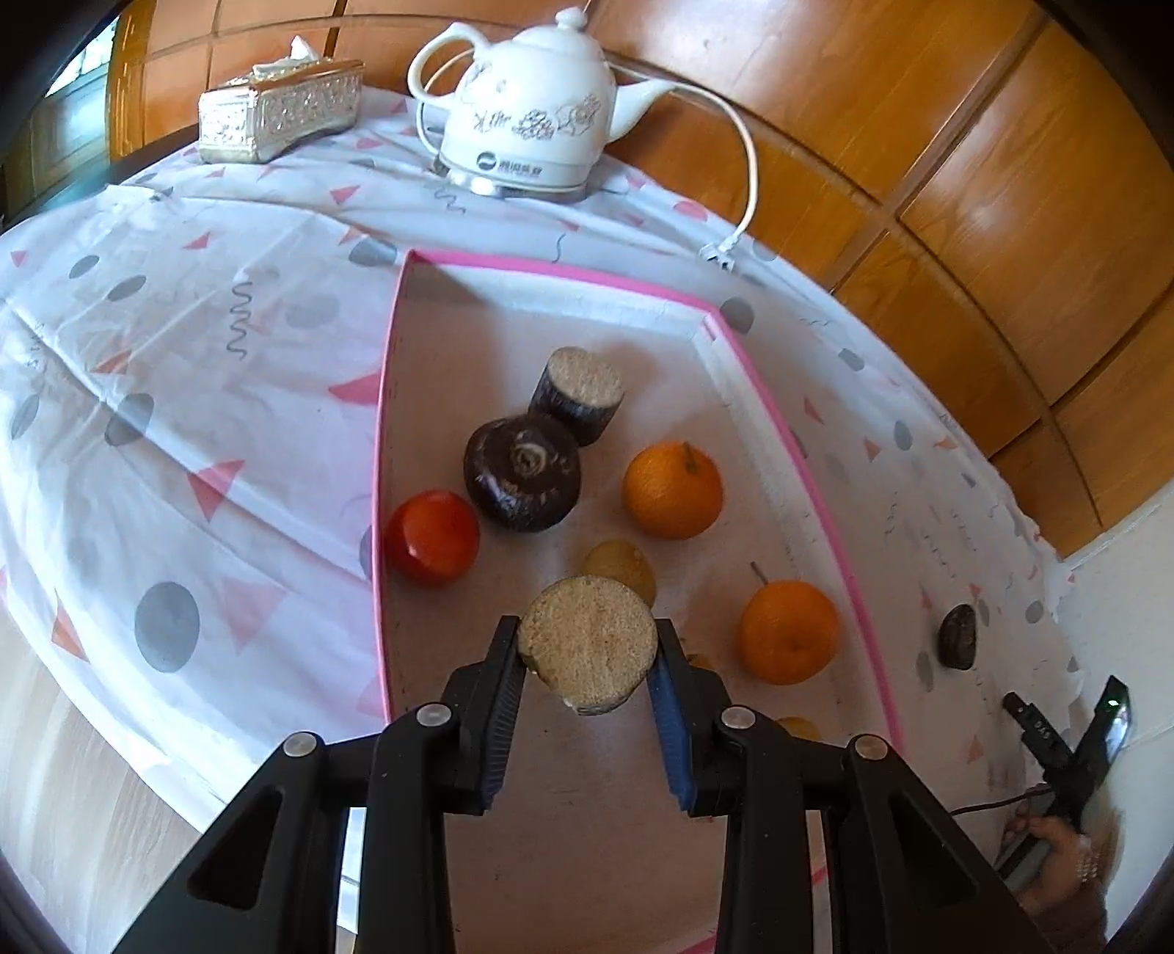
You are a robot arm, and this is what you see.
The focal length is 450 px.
Q: The yellowish fruit at x=621, y=566 and the red fruit at x=431, y=538: which is further from the camera?
A: the yellowish fruit
Q: Would you mind estimating how wide the red fruit at x=431, y=538 is?
A: around 28 mm
Q: camera to the pink-rimmed tray at x=558, y=275 distance pls
A: around 220 mm
Q: Is the dark round bulb at x=523, y=472 or the small dark fruit at x=958, y=635 the nearer one?
A: the dark round bulb
